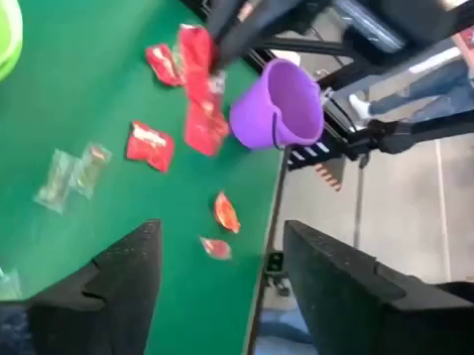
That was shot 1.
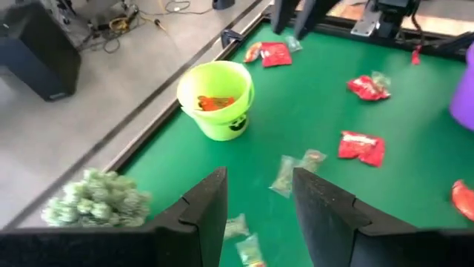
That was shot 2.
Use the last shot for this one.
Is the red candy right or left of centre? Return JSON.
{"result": "right"}

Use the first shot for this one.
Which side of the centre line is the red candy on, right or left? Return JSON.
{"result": "left"}

